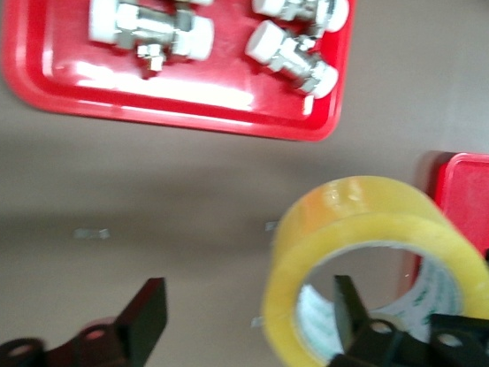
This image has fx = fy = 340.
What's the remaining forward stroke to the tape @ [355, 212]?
Approximately 1.3 in
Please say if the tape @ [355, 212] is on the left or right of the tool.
Right
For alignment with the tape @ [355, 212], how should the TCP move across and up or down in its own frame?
Right: 2.2 in, up: 1.1 in
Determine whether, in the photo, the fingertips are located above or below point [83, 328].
Above
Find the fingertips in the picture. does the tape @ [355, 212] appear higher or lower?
Higher
